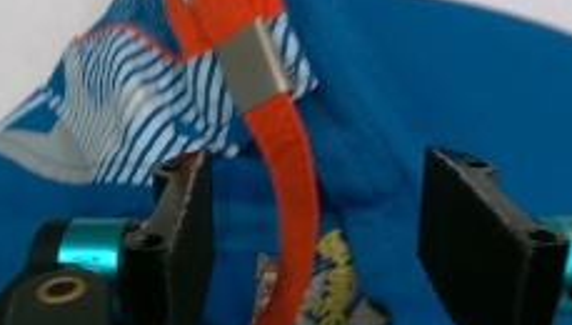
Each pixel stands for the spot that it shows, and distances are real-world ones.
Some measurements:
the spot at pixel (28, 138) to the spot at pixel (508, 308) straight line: 156 millimeters
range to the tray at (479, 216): No tray in view
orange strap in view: Yes
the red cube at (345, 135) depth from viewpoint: Red cube not found
